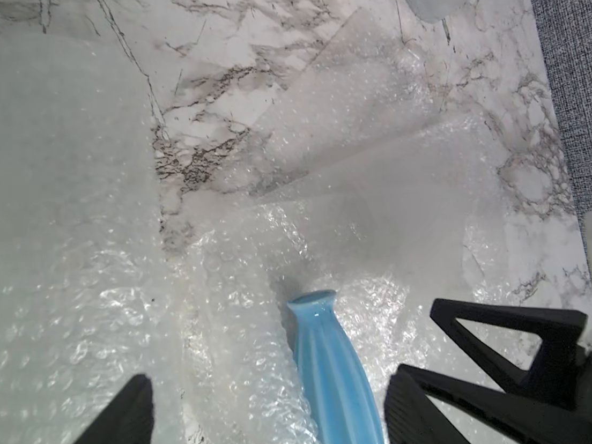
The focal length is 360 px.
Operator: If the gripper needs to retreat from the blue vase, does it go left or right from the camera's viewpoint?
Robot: left
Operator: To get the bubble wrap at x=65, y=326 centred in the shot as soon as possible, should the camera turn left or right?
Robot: left
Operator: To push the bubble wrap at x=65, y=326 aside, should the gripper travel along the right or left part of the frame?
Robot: left
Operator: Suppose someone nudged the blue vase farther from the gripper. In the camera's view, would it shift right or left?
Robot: right
